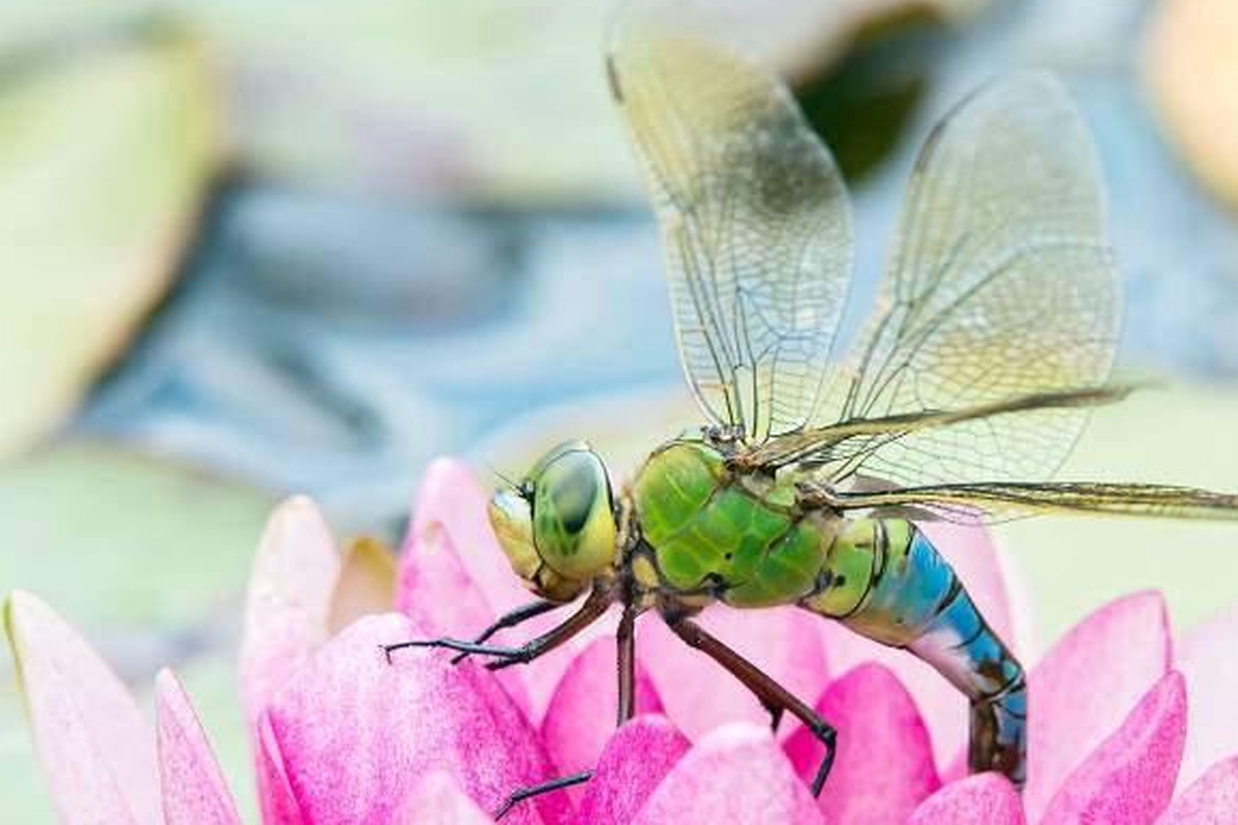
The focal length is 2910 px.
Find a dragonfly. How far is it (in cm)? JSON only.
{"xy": [862, 414], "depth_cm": 26.3}
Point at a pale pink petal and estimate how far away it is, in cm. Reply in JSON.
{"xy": [106, 819], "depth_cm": 20.4}
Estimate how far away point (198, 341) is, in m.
0.352
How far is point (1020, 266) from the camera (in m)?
0.266
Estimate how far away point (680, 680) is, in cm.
23.7
